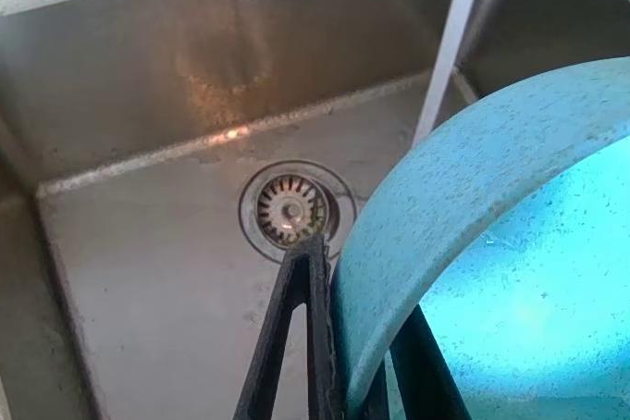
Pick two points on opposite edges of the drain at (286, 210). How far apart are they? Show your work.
Physical size ≈ 11.5 cm
Edge pixels: (240, 215), (354, 203)
Apparent size = √((354 - 240)² + (215 - 203)²) = 115 px
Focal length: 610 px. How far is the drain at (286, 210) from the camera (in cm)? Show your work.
Distance from the camera = focal length · physical size / apparent size = 610 · 11.5 / 115 = 61.0 cm
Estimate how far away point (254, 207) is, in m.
0.598
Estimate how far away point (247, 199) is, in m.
0.601
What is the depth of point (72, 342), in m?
0.540
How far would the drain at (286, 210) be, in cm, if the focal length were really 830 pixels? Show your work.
Distance from the camera = focal length · physical size / apparent size = 830 · 11.5 / 115 = 83.0 cm
